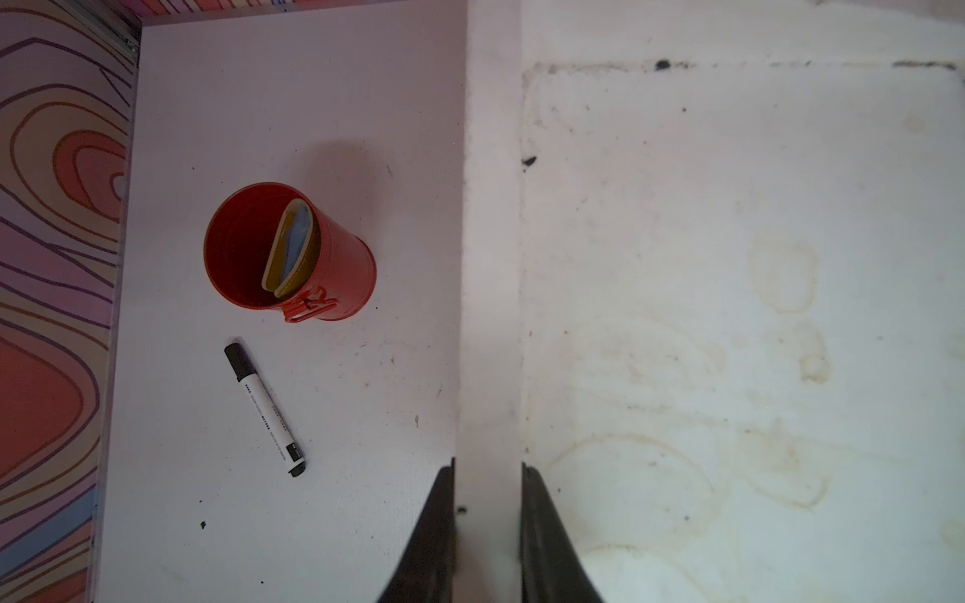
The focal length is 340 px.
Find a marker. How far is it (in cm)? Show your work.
Pixel: (236, 355)
Opposite edges: (229, 344), (301, 473)
Size in pixels = √((301 - 229)² + (473 - 344)²) = 148 px
Real size ≈ 14.9 cm
Depth = focal length × real size / size in pixels = 340 × 14.9 / 148 = 34.2 cm
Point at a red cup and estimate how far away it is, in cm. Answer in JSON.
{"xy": [333, 294], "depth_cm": 29.3}
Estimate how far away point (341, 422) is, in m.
0.348
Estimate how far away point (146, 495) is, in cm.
35.4
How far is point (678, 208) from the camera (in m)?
0.123
